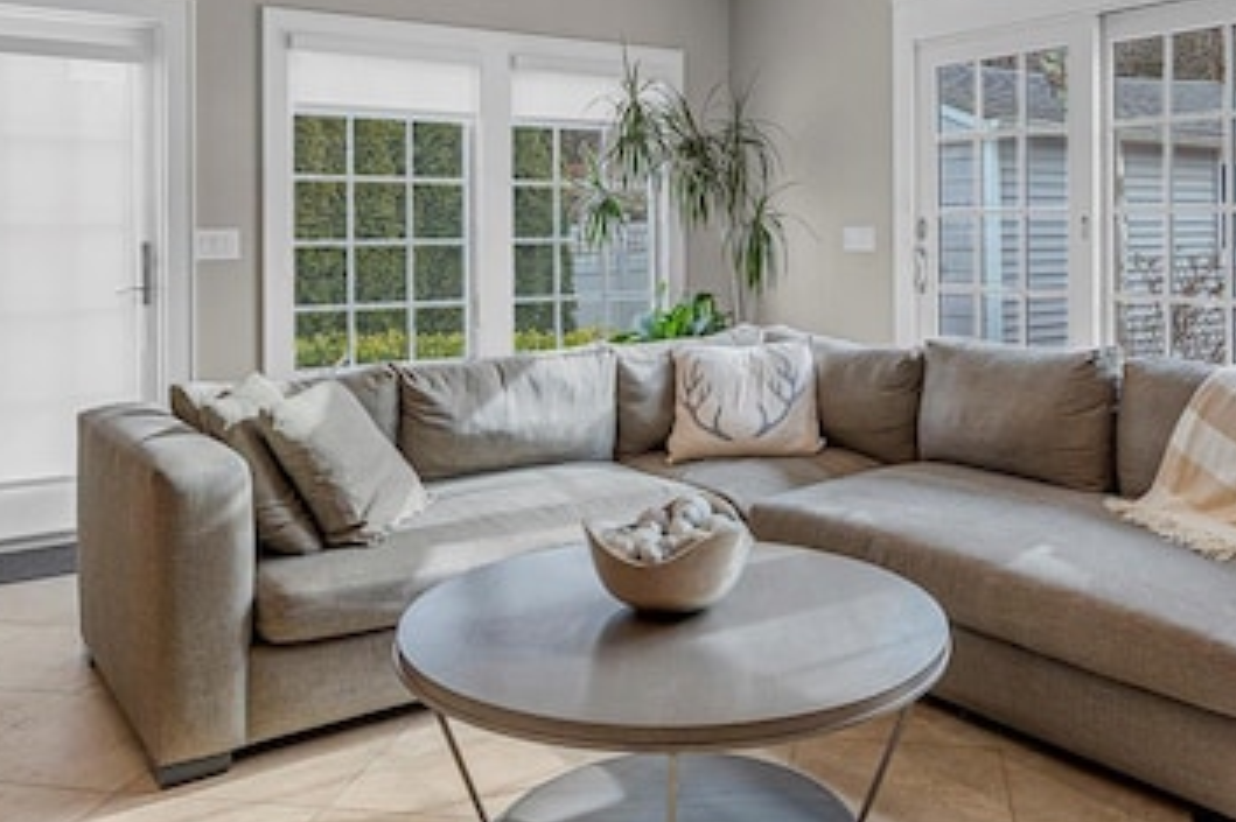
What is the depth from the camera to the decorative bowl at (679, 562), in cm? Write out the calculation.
Edges: (585, 542), (753, 542)
Physical size across the line of sight ≈ 31.1 cm
Size in the image = 753 − 585 = 168 px
Focal length ≈ 1160 px
Distance = focal length × physical size ÷ size in the image = 1160 × 31.1 ÷ 168 = 214.7 cm
